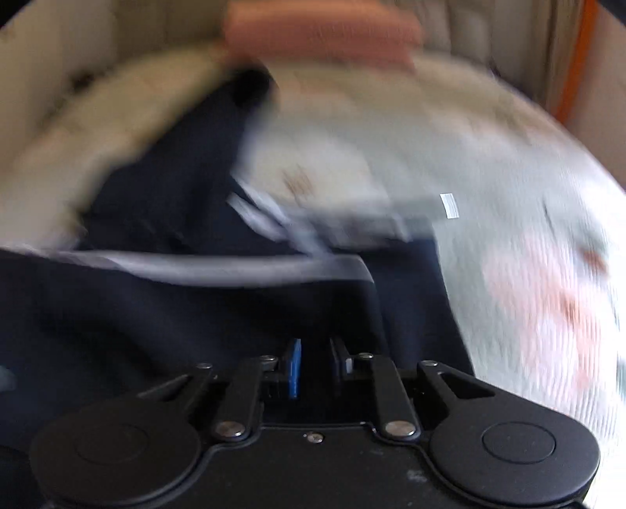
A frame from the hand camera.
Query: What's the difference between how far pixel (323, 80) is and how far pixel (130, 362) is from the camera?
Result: 0.425 metres
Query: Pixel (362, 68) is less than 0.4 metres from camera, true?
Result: no
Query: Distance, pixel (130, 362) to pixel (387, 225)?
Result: 0.232 metres
